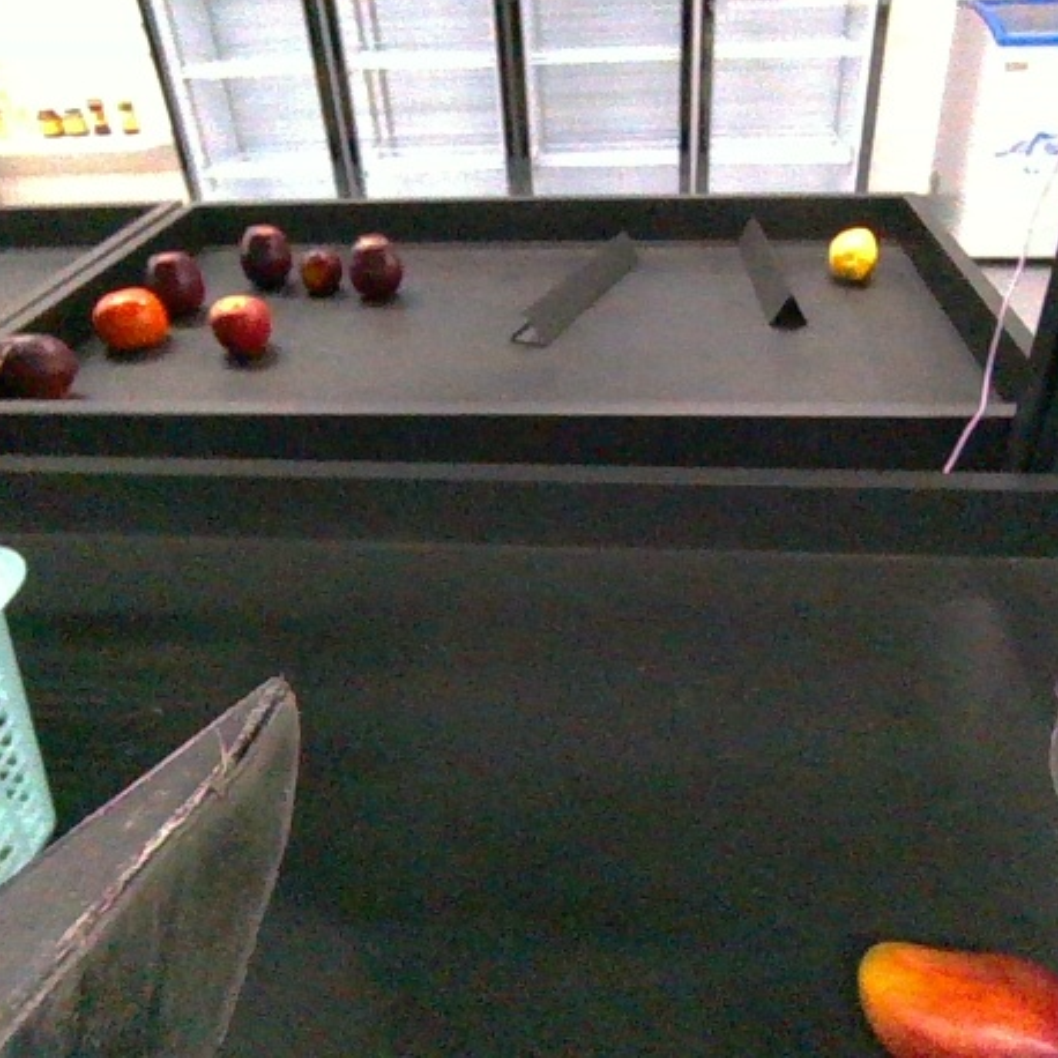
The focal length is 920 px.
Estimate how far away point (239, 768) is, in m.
0.082
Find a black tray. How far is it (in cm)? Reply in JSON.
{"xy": [661, 740], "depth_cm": 62.4}
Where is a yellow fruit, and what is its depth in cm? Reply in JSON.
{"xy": [853, 250], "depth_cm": 133.8}
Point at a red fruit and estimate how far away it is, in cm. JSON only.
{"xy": [241, 319], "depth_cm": 116.6}
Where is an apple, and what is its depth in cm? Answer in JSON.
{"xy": [266, 262], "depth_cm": 138.4}
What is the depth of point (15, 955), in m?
0.063
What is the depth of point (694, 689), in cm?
66.3
